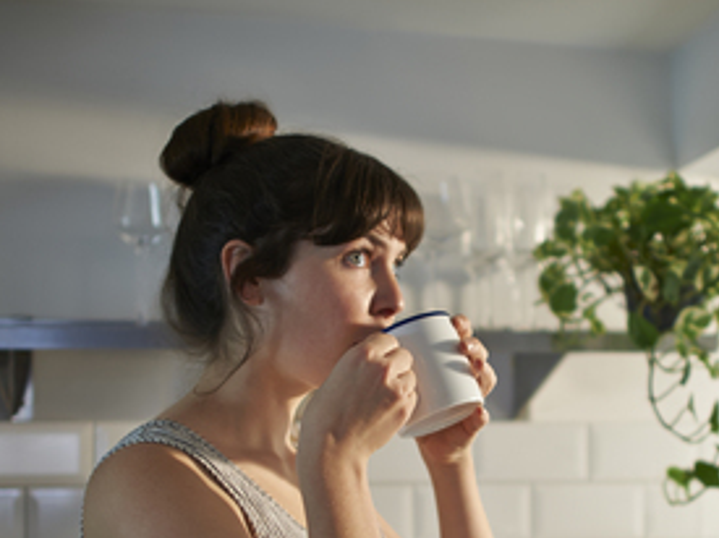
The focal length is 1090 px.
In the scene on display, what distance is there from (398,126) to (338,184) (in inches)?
42.0

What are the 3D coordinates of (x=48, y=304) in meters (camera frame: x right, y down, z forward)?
(-0.52, 0.06, 1.88)

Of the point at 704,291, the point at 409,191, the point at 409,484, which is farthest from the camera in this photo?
the point at 409,484

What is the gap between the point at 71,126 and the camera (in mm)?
1911

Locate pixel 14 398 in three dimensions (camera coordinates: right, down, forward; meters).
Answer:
(-0.56, 0.21, 1.83)

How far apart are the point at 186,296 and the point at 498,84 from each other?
1.13 metres

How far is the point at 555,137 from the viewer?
2.02 metres

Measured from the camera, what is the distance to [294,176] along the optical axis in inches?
37.0

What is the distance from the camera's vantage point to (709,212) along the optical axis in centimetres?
156

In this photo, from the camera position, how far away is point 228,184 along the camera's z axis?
981mm

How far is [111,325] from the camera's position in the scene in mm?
1589

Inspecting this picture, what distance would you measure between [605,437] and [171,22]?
1.06 meters

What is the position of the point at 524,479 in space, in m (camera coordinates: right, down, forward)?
(0.29, 0.37, 1.90)

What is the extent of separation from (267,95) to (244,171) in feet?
3.28

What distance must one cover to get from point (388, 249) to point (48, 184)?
1.09m

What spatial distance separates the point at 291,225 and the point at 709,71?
4.00 ft

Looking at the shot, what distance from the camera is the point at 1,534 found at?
71.6 inches

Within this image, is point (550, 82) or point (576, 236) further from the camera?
point (550, 82)

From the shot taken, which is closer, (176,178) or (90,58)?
(176,178)

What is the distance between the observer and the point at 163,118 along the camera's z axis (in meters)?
1.93

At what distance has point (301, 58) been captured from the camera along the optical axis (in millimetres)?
1971

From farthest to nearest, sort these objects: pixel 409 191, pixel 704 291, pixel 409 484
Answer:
pixel 409 484, pixel 704 291, pixel 409 191

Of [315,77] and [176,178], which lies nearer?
[176,178]
